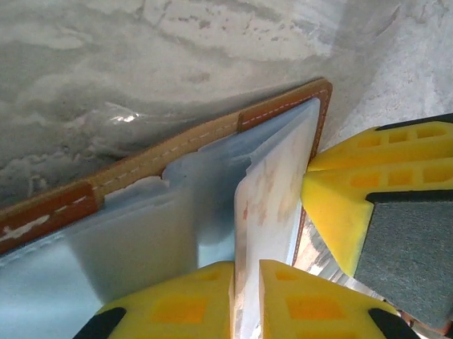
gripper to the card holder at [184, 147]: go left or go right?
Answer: Left, I think.
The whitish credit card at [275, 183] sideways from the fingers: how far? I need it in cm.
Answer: Just about 0.9 cm to the right.
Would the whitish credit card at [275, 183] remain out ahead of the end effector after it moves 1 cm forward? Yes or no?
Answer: yes
